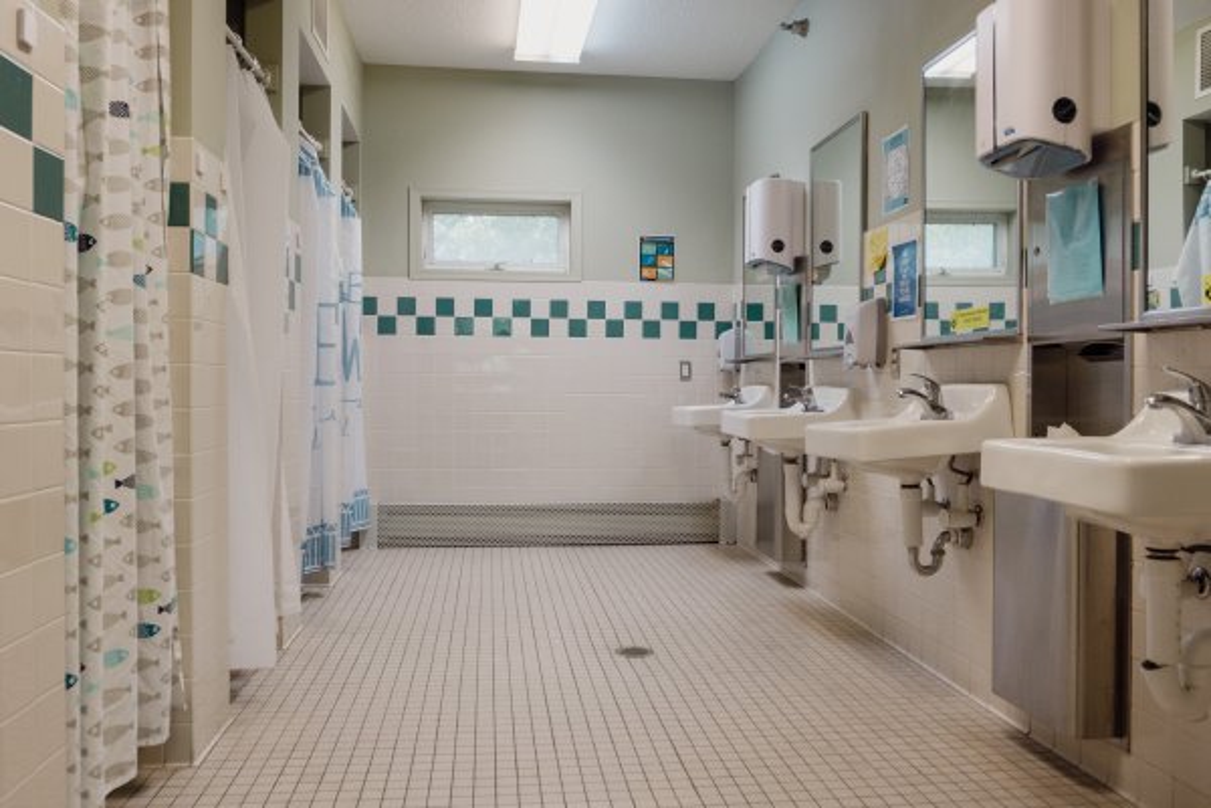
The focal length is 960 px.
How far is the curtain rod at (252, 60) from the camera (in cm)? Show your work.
Edges: (226, 32), (272, 91)
Physical size ~ 21.5 cm
Size in pixels = sqrt((272 - 226)**2 + (91 - 32)**2) = 75 px
Depth = focal length * physical size / size in pixels = 960 * 21.5 / 75 = 275.2 cm
